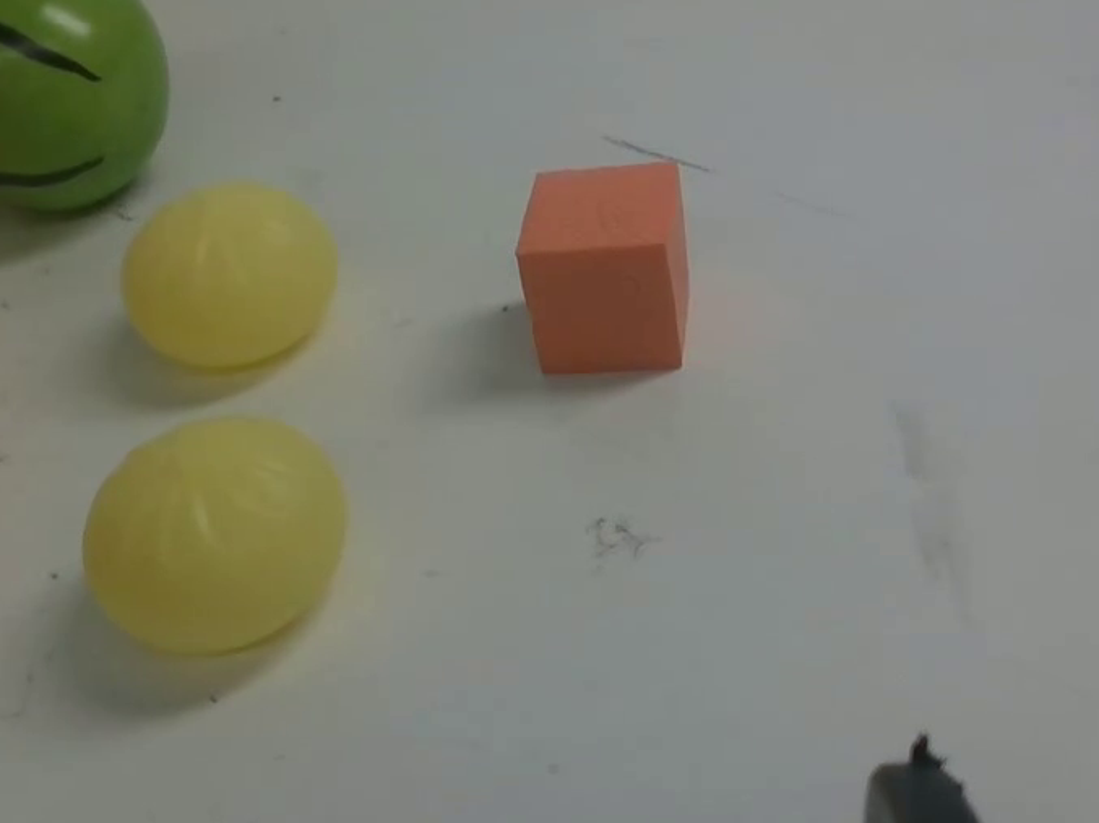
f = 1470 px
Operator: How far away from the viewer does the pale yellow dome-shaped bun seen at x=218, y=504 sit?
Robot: 29.0 centimeters
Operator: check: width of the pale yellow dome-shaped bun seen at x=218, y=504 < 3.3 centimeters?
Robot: No
